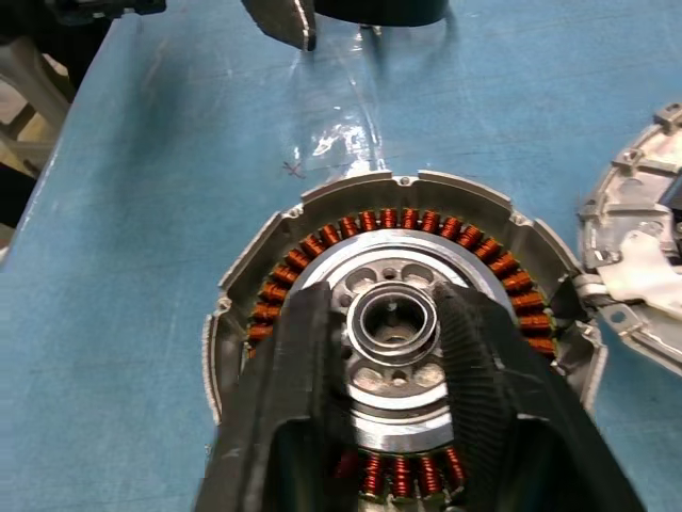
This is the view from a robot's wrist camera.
<question>Between point column 360, row 163 and point column 273, row 118, what's closest to the camera?</question>
<answer>point column 360, row 163</answer>
<question>Which lies at the greater depth: point column 81, row 350 or point column 434, row 89?</question>
<answer>point column 434, row 89</answer>
<question>Compute the depth of point column 155, row 52 in camera coordinates.</question>
<answer>25.5 cm</answer>
<question>What's the 3D distance point column 81, row 350 to point column 360, row 163?</question>
<answer>12.9 cm</answer>
<question>How far does the camera sit from point column 547, row 168?</question>
<answer>16.6 cm</answer>
<question>Find the distance between point column 364, row 161 and the camera.</question>
<answer>18.0 cm</answer>
<question>Tell me how far it is between point column 434, row 89 and point column 547, row 168.</question>
<answer>6.6 cm</answer>
